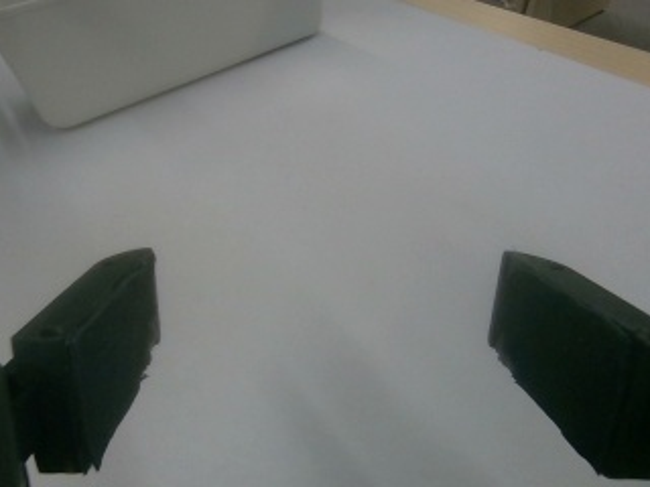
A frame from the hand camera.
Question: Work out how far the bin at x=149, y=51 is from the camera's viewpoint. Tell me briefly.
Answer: Approximately 326 millimetres.

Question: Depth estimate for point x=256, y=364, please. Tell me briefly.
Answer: Maybe 197 millimetres.

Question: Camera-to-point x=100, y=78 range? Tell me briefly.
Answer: About 316 millimetres from the camera.

